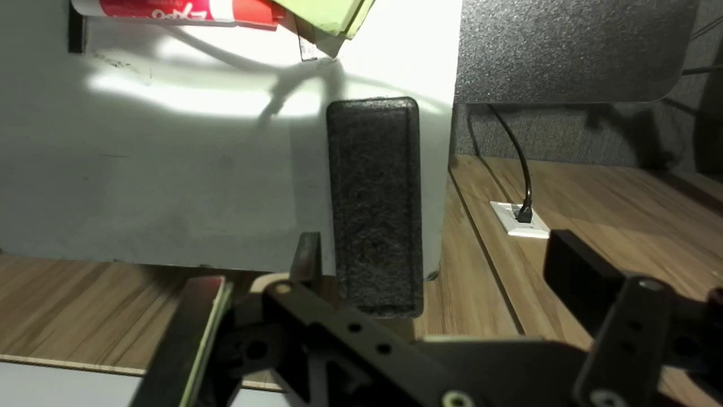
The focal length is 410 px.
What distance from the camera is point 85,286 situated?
51.1 centimetres

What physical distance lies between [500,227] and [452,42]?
556 mm

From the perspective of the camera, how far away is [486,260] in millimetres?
629

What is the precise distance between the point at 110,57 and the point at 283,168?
4.87 inches

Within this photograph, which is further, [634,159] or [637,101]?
[634,159]

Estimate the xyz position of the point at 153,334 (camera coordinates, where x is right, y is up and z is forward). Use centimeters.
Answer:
(-22.1, -13.9, 44.3)

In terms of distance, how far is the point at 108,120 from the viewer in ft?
0.852

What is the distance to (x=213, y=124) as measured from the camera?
0.257 m

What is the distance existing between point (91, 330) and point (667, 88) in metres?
0.558

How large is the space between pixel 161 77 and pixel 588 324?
255mm

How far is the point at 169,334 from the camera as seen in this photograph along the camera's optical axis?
0.309ft

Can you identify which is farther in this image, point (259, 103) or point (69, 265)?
point (69, 265)

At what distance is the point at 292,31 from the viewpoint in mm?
241

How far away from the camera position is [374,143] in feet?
0.735

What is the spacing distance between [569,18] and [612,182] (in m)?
0.900

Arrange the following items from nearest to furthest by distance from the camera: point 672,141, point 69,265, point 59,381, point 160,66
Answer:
point 160,66
point 59,381
point 69,265
point 672,141

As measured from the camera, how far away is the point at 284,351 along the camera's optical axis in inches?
4.65

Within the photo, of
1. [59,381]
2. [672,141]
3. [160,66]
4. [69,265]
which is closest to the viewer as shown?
[160,66]

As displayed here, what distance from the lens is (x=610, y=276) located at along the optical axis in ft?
0.413

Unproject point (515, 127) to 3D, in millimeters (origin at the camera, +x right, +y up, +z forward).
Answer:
(423, 209, 1129)

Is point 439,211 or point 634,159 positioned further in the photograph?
point 634,159

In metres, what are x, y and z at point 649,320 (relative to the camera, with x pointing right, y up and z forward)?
(0.066, -0.026, 0.094)

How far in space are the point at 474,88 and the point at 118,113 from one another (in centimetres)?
23.1
